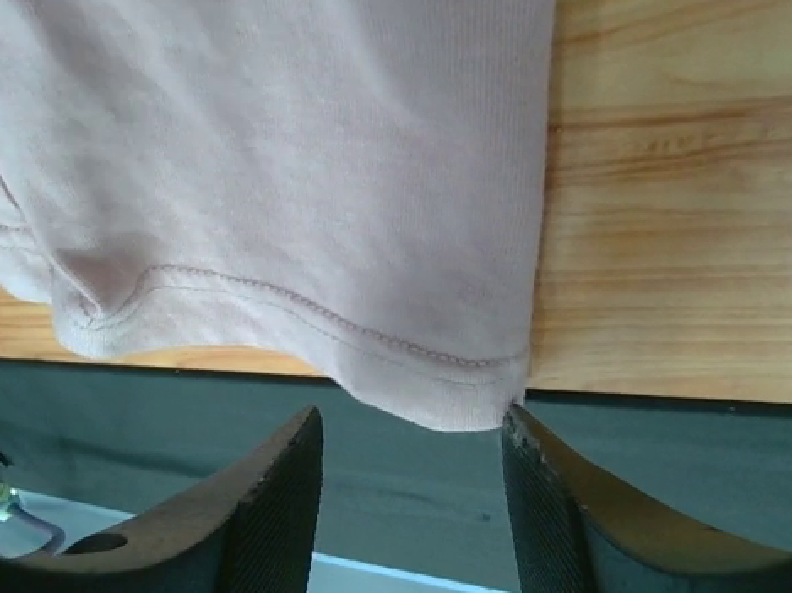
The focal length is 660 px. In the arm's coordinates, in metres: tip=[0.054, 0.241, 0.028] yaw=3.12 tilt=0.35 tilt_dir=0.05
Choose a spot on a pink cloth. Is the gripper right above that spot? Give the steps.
Pink cloth: at (206, 141)
Going straight down, the gripper lands at: (414, 427)
Gap right in the image ≈ -0.042 m
Gap up in the image ≈ 0.061 m
Image right, in the arm's axes = (cos(yaw), sin(yaw)) = (cos(3.12), sin(3.12)) = (-1.000, 0.022)
Image up, in the arm's axes = (-sin(yaw), cos(yaw)) = (-0.022, -1.000)
Move = gap right × image right + gap up × image up = -0.042 × (-1.000, 0.022) + 0.061 × (-0.022, -1.000) = (0.041, -0.062) m
Target = tip + move = (0.054, 0.241) + (0.041, -0.062) = (0.095, 0.179) m
Length of the move = √(0.041² + (-0.062)²) = 0.074 m
Lined up (within 0.02 m)? 0.074 ≥ 0.02, so no
